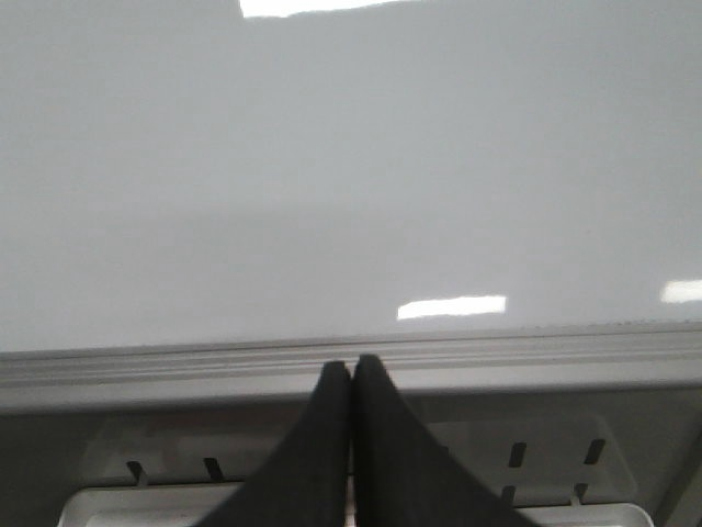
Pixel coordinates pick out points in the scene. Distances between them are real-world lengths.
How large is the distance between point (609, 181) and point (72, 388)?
0.670 ft

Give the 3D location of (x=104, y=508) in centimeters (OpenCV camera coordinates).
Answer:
(-13.5, 13.8, 29.1)

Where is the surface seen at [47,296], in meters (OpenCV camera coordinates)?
(-0.108, 0.016, 0.190)

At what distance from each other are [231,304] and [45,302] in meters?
0.064

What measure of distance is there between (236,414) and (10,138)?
0.128 meters

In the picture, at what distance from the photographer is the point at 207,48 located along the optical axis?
20.3 centimetres

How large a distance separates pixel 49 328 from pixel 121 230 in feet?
0.136

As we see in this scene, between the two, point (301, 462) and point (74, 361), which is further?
point (74, 361)

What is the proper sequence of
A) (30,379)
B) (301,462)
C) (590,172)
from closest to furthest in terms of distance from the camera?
(301,462), (30,379), (590,172)

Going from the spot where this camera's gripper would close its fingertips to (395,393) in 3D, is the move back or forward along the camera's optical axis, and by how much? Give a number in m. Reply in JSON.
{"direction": "back", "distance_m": 0.022}

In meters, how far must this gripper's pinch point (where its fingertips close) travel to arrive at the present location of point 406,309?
0.077

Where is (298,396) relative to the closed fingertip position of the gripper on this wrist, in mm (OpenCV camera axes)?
(-20, 17, 64)

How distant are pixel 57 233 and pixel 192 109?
0.214 feet

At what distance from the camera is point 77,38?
0.204 metres

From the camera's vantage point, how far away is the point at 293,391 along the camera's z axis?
0.594 feet

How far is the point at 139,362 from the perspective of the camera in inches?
7.27

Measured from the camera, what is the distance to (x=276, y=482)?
0.070 meters

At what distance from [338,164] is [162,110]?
6.8 cm

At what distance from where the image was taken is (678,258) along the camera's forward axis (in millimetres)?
196

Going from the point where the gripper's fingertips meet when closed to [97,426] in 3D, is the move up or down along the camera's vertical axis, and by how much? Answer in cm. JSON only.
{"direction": "down", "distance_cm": 3.1}

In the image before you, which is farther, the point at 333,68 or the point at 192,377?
the point at 333,68

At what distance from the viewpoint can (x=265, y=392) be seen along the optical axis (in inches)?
7.13

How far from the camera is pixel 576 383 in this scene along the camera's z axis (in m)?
0.176

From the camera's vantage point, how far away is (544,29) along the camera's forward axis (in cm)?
20.5

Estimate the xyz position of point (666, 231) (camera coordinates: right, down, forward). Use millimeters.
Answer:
(114, -8, 199)

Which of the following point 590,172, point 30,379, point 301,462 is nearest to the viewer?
point 301,462

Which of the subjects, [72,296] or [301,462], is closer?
[301,462]
